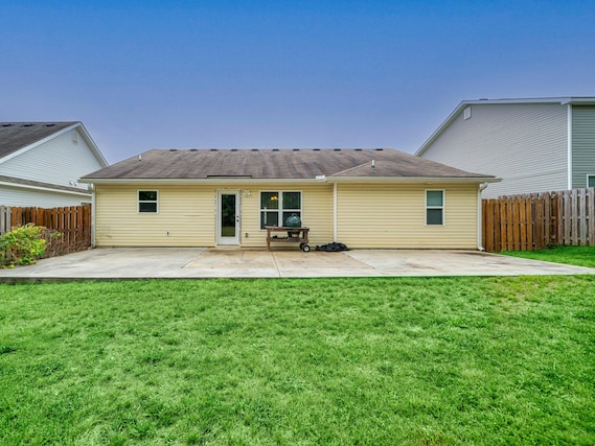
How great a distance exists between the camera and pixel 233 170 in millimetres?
11293

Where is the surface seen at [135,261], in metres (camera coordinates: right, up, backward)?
(-4.08, -0.97, -7.16)

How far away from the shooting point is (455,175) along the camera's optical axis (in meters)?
10.3

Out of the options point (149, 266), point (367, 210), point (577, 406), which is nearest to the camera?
point (577, 406)

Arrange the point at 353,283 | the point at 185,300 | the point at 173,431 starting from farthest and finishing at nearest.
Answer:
the point at 353,283 > the point at 185,300 > the point at 173,431

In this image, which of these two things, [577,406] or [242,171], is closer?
[577,406]

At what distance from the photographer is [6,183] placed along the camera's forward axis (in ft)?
33.4

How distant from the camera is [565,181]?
40.2ft

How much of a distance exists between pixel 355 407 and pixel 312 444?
17.3 inches

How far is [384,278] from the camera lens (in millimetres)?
5328

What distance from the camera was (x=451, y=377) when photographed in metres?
2.38

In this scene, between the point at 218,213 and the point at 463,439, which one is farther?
the point at 218,213

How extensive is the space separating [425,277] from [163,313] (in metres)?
4.38

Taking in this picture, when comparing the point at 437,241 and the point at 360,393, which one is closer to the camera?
the point at 360,393

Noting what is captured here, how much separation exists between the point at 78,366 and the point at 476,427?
302 cm

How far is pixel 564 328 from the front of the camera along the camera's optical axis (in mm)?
3292

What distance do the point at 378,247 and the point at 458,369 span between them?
810cm

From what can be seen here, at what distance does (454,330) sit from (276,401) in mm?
2242

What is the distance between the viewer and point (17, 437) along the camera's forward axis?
1.62 metres

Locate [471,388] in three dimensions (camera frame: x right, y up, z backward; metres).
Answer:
(1.28, -1.23, -2.23)

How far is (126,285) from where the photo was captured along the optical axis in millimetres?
4750

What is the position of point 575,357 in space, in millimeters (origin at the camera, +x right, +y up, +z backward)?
(2433, -1183, -2684)

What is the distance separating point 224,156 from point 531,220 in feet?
40.0
